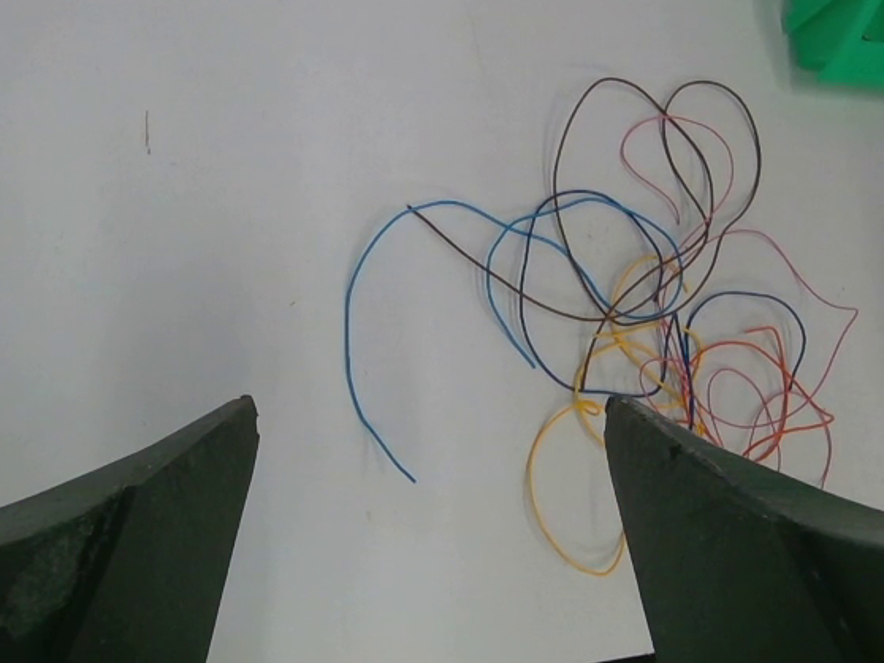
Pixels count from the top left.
> The green bin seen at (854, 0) — how far ahead of the fingertips along the approach axis? A rough figure will do. Say it as you would aloud.
three hundred thirty-six millimetres
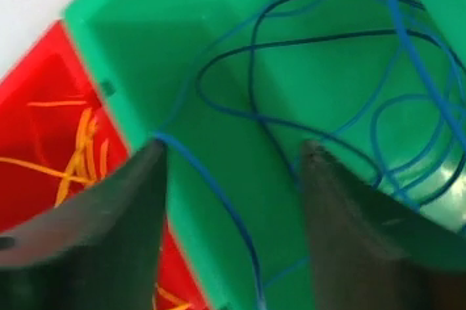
> The green bin seen at (150, 15) — how far ahead of the fingertips along the approach axis? A rough figure will do. Say it as you would aloud.
seventy-three millimetres
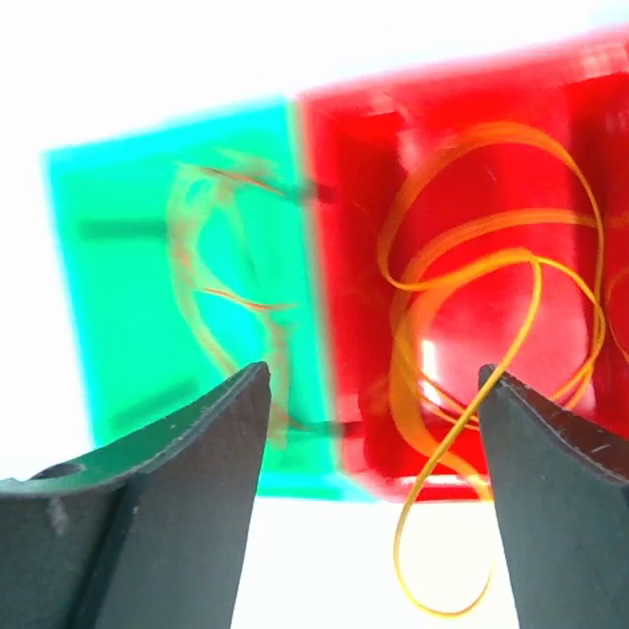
> The red plastic bin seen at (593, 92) — how far ahead of the fingertips along the approach axis? A rough figure will do. Say it as you would aloud.
ninety-five millimetres
